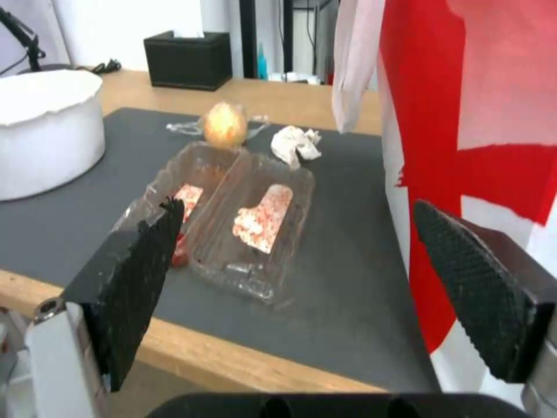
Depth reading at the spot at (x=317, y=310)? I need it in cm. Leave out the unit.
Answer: 27.8
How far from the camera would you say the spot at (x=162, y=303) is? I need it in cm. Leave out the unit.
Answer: 29.0
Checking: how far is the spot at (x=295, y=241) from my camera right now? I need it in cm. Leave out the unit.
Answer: 34.6
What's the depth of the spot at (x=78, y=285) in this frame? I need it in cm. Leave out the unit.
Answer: 7.7
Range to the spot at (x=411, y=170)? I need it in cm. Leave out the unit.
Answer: 22.3
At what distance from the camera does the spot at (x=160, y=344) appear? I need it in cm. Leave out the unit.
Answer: 25.9
